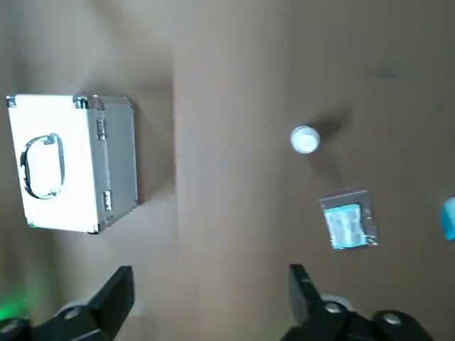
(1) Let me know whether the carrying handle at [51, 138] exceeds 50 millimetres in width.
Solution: Yes
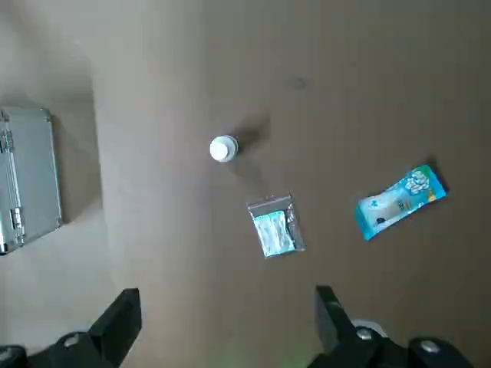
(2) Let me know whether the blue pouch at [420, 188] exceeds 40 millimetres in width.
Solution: Yes
